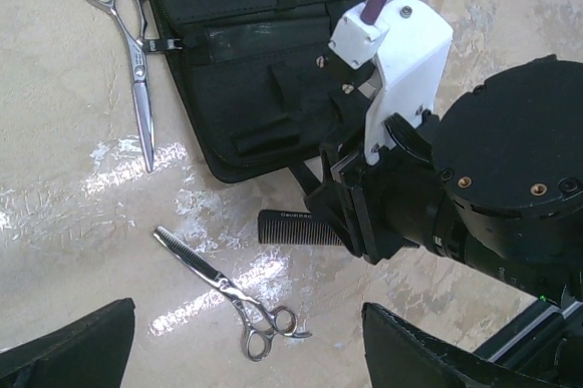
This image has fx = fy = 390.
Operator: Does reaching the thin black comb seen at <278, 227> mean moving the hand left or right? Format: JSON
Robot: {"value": "right"}
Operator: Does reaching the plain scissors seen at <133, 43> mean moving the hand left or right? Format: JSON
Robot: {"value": "left"}
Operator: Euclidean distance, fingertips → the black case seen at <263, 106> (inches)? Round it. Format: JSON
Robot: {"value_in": 8}
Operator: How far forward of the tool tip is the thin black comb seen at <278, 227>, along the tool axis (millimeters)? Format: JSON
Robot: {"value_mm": 150}
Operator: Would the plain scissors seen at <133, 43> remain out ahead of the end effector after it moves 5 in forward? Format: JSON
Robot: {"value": true}
